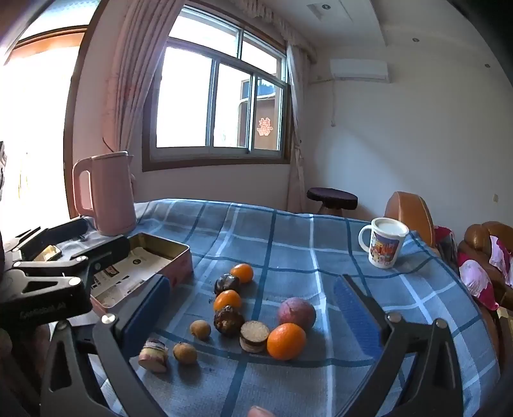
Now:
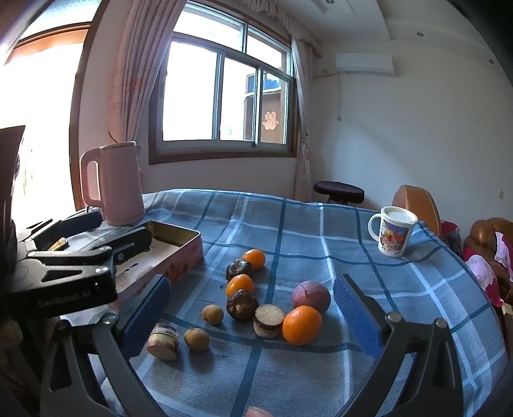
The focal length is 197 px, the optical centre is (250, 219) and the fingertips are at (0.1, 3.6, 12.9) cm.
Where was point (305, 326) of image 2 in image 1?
[288, 343]
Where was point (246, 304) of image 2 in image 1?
[232, 321]
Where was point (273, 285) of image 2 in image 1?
[261, 300]
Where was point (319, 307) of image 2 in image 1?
[303, 324]
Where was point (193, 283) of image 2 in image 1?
[183, 297]
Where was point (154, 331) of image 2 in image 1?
[145, 345]
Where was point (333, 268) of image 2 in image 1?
[321, 281]
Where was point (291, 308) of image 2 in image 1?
[276, 325]
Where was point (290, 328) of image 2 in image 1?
[274, 345]
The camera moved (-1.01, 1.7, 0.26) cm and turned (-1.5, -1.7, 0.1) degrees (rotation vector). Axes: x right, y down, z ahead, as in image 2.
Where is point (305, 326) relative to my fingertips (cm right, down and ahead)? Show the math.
In image 1: (288, 343)
Lens distortion: too large to triangulate
Depth by eye: about 17.5 cm
Right of the camera: about 5.6 cm
Down from the camera: about 10.9 cm
From the fingertips = (right, down, depth) - fingertips = (5.6, 10.9, 17.5) - (0.1, 3.6, 12.9) = (5.5, 7.3, 4.6) cm
Between the fingers? no
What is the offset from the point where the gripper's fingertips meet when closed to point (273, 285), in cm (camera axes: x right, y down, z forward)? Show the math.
In image 1: (261, 300)
Lens distortion: small
Corrected for the turn = (261, 300) rotated by (1.5, 1.7, -0.1) degrees = (267, 294)
Parallax in y = 294 - 285 = 9 px, too small to triangulate
Depth by eye: about 29.0 cm
Right of the camera: about 3.6 cm
Down from the camera: about 10.1 cm
From the fingertips = (right, down, depth) - fingertips = (3.6, 10.1, 29.0) - (0.1, 3.6, 12.9) = (3.5, 6.5, 16.1) cm
Between the fingers? no
